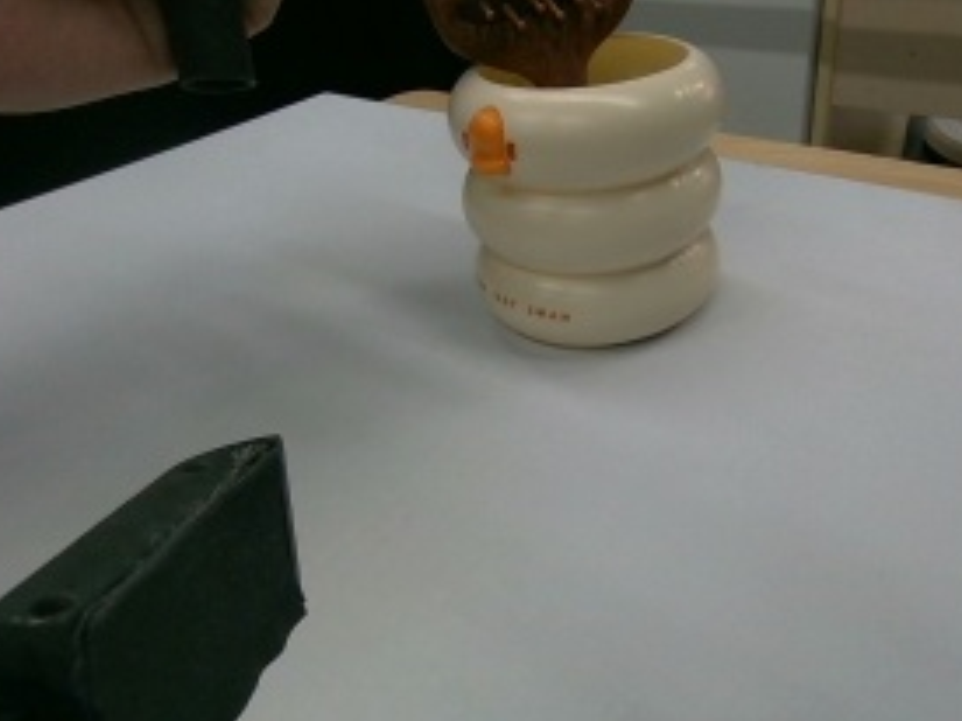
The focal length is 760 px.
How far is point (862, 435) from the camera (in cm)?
25.4
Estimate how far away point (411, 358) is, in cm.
31.3
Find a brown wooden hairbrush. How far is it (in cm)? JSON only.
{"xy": [533, 36], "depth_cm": 27.1}
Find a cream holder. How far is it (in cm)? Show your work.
Pixel: (596, 169)
Endpoints: (582, 88), (624, 340)
Size in the image = sqrt((624 - 582)^2 + (340 - 88)^2) = 255 px
Real size ≈ 9.3 cm
Distance from the camera = focal length * real size / size in the image = 760 * 9.3 / 255 = 27.7 cm
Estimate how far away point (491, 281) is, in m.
0.307
